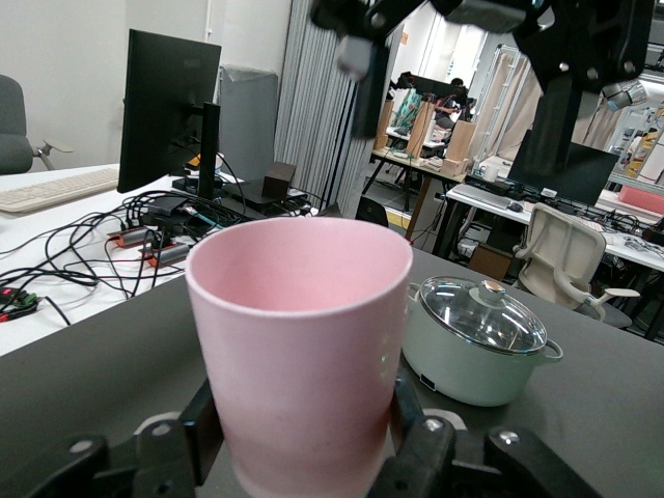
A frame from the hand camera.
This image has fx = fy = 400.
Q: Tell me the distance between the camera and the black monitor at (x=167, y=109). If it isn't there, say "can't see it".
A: 91.2 cm
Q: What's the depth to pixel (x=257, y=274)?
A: 14.3 cm
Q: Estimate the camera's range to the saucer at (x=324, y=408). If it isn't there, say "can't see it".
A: can't see it
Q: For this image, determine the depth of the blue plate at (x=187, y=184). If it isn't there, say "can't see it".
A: can't see it
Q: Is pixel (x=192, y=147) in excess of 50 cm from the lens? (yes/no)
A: yes
